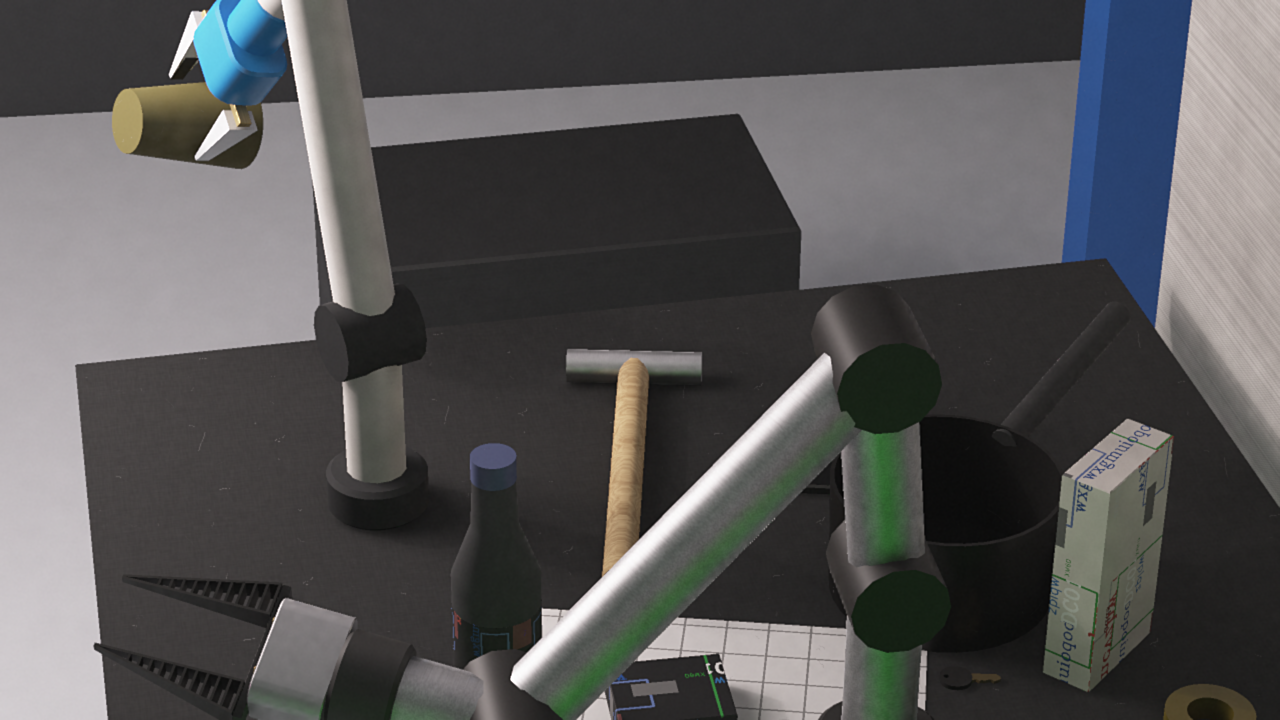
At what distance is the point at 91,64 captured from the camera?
433.9 cm

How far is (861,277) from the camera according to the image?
3.977 m

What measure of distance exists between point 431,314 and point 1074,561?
53.68 inches

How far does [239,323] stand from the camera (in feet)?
12.683

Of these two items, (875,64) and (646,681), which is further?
(875,64)

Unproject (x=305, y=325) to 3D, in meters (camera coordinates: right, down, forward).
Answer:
(-0.439, -0.045, 3.862)

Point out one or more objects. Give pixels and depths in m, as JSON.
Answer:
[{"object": "box", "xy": [1107, 553], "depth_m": 2.011}, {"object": "key", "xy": [964, 678], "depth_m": 2.076}]

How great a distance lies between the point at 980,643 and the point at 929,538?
0.135 m

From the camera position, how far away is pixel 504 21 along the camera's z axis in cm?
439.0

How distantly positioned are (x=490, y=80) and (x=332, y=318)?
232.1cm

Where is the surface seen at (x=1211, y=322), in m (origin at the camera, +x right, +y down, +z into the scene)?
(0.490, -0.032, 2.523)

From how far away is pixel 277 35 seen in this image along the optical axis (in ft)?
7.530

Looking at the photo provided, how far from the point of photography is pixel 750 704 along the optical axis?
2054 millimetres

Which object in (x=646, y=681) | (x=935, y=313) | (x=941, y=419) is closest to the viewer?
(x=646, y=681)

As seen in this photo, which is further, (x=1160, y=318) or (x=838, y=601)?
(x=1160, y=318)

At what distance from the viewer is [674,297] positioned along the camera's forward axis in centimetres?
332.1

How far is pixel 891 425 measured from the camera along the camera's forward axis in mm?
1802

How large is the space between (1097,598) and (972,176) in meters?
2.246
